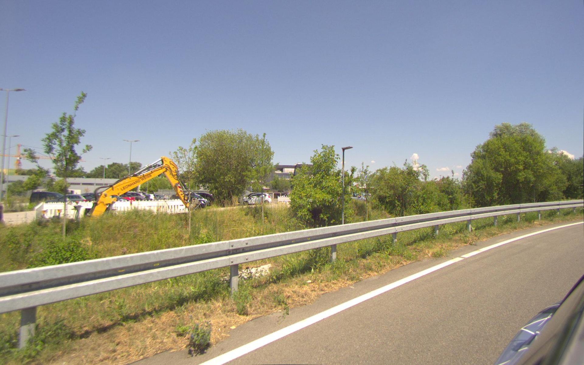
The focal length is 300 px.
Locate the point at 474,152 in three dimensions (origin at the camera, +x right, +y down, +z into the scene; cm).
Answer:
(2568, -346, 4162)

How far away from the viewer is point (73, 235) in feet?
30.1

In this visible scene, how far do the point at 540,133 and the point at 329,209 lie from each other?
1404 inches

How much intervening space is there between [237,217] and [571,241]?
38.9 feet

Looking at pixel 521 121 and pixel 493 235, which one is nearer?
pixel 493 235

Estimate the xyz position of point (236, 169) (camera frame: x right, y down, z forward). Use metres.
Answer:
(-5.65, -0.96, 33.17)

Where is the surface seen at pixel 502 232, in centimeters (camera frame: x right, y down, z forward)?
(640, 153, 902)

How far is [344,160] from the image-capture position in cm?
1679

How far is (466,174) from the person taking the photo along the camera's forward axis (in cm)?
3737

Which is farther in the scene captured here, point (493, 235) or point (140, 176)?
point (140, 176)

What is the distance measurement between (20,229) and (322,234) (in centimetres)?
1245

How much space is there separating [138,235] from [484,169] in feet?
118

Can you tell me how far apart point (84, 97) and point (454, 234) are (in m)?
12.3

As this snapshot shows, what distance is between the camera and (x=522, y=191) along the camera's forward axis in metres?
36.9

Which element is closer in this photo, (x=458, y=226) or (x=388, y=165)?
(x=458, y=226)

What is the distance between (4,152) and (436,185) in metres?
38.2

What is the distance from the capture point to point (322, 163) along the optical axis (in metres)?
17.6

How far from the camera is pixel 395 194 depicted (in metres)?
23.3

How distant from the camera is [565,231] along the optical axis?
30.3 feet

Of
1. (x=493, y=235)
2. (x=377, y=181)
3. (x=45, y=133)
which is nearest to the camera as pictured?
(x=493, y=235)

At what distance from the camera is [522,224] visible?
10.3 m

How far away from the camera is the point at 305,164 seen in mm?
18457

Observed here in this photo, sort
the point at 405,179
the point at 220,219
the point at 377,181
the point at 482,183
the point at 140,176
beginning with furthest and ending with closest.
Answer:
the point at 482,183 > the point at 405,179 > the point at 377,181 > the point at 140,176 > the point at 220,219
